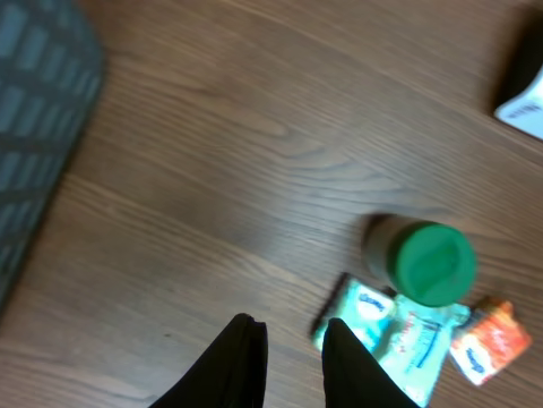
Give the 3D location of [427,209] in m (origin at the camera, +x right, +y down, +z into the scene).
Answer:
(0.156, 0.005, 0.360)

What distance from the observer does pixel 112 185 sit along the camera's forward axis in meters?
0.343

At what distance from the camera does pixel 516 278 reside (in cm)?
36.9

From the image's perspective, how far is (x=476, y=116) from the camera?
359 mm

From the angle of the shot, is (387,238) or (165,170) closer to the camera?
(387,238)

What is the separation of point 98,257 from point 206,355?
1.021ft

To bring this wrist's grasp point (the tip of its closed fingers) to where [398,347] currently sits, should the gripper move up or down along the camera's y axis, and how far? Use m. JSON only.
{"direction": "down", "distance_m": 0.099}

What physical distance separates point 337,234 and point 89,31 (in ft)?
0.864

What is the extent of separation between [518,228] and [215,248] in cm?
31.0

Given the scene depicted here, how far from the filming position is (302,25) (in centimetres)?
34.6

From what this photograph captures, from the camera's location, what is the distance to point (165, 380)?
35.5 centimetres

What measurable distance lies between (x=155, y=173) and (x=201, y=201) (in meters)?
0.049

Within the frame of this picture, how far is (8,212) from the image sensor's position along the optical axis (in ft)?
0.832

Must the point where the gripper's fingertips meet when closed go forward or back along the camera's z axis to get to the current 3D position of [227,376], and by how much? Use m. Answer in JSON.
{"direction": "back", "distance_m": 0.031}

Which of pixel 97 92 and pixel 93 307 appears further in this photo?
pixel 93 307

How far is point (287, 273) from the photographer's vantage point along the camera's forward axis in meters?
0.356

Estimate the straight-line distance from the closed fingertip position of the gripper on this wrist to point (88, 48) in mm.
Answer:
259

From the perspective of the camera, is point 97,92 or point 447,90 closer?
point 97,92

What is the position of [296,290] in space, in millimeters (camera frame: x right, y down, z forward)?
(25, 84, 357)

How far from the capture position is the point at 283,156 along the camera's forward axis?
35.0 centimetres

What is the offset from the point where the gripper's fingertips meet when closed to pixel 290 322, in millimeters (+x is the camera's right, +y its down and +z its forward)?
(15, 82, 263)

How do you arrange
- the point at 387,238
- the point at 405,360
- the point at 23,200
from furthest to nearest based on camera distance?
the point at 405,360 → the point at 387,238 → the point at 23,200

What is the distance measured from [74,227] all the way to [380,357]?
308 millimetres

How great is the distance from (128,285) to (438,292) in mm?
272

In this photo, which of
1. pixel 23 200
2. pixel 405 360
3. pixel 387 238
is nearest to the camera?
pixel 23 200

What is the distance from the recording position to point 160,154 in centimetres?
34.4

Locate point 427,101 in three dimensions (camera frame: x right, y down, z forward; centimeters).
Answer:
(15.4, -10.1, 35.5)
